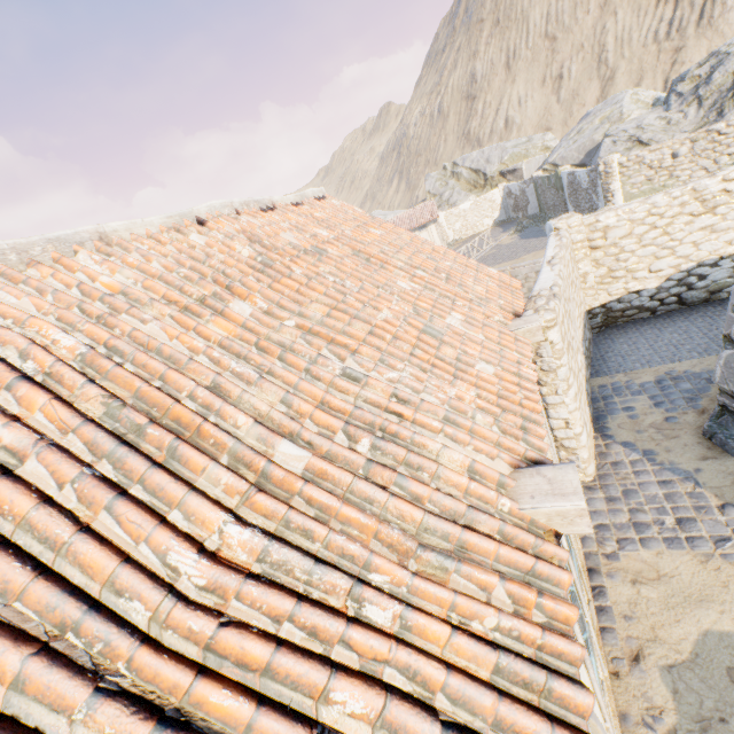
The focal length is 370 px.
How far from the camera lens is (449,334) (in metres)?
4.12

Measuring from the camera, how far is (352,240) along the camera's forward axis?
5570mm

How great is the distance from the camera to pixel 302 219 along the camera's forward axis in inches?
219

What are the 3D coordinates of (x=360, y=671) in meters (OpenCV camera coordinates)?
(-0.02, 1.17, 1.42)

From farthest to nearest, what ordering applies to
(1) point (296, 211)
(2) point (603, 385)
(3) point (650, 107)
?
(3) point (650, 107), (2) point (603, 385), (1) point (296, 211)

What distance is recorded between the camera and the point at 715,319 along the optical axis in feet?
27.9

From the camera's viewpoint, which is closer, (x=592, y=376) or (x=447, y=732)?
(x=447, y=732)

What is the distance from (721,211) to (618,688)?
9.89 meters

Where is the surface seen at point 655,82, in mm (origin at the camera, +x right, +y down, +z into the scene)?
(30062, -29704, 38250)

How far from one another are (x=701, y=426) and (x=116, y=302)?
8284 millimetres

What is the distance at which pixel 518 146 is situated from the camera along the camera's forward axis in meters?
35.5

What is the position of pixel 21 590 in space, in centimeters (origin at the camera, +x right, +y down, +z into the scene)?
(-119, 77, 127)

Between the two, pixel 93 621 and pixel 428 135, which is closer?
pixel 93 621

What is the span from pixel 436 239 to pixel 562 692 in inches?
1372

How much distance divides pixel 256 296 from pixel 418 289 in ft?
7.47

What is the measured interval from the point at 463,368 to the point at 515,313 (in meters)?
2.41

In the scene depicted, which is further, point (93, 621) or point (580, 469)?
point (580, 469)

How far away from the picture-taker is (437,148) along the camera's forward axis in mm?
66062

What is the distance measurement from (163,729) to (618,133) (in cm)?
3003

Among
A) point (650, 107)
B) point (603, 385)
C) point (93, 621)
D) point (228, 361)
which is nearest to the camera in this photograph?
point (93, 621)

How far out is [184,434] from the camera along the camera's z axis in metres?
1.99

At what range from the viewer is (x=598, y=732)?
235 centimetres

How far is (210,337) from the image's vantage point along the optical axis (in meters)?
2.69
